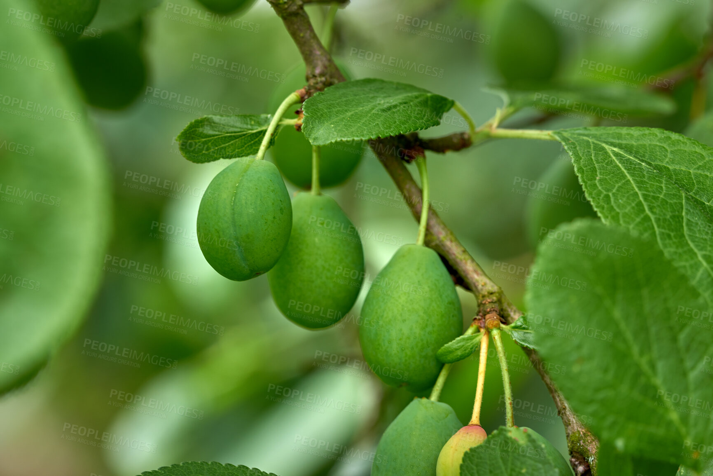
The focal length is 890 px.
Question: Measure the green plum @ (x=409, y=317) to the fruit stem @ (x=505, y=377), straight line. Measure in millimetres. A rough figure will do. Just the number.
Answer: 23

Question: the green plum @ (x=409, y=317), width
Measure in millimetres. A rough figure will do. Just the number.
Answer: 21

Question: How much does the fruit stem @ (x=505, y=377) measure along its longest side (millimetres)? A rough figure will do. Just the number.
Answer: 20

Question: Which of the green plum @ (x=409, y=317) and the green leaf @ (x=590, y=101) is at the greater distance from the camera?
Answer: green leaf

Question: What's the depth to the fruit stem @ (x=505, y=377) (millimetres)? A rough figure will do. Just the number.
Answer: 180

